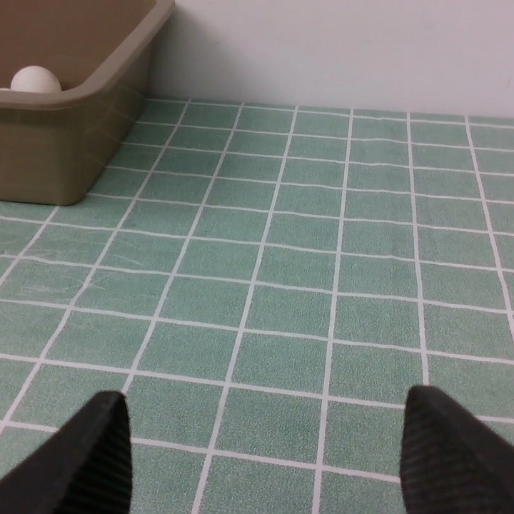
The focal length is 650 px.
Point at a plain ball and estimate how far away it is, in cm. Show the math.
Position in the image: (34, 79)
Opposite edges: (13, 77), (57, 80)
Size in pixels = √((57 − 13)² + (80 − 77)²) = 44 px
Real size ≈ 3.5 cm
Distance from the camera = focal length × real size / size in pixels = 650 × 3.5 / 44 = 51.7 cm
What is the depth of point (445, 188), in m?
0.470
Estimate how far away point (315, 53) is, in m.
0.552
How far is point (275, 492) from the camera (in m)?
0.270
